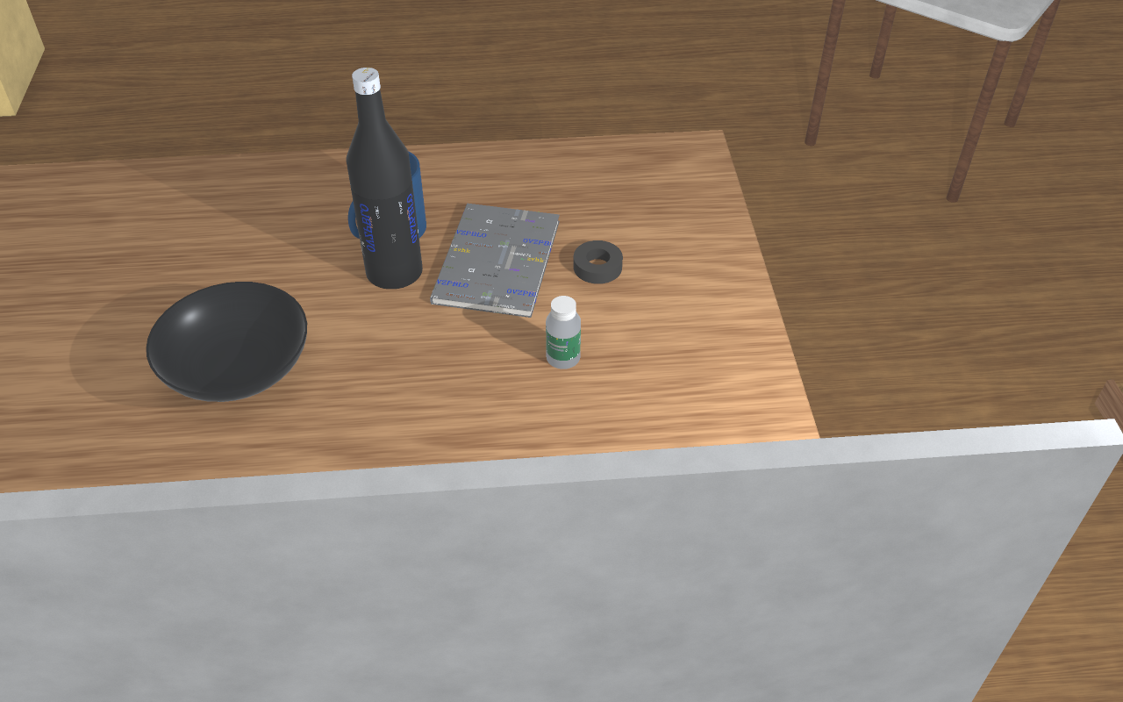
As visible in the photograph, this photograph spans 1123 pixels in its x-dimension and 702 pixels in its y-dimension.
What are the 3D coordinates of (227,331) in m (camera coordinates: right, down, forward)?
(-0.420, -0.025, 1.377)

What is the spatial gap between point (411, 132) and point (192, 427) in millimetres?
1663

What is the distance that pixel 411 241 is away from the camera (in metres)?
1.40

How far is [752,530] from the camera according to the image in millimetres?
699

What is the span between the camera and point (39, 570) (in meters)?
0.66

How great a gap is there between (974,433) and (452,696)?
428mm

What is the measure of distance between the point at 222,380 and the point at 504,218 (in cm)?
44.2

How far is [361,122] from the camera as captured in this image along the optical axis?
128.1 cm

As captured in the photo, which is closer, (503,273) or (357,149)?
(357,149)

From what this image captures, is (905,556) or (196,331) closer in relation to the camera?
(905,556)

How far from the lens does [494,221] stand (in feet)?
4.98

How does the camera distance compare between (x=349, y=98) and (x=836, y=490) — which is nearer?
(x=836, y=490)

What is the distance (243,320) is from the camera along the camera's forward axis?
138.3 cm

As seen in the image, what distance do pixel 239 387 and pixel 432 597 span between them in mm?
675

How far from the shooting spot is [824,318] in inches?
92.62

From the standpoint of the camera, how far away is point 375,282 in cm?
144.1

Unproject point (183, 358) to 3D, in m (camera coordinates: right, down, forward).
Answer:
(-0.462, 0.009, 1.339)

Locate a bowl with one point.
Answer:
[227,340]
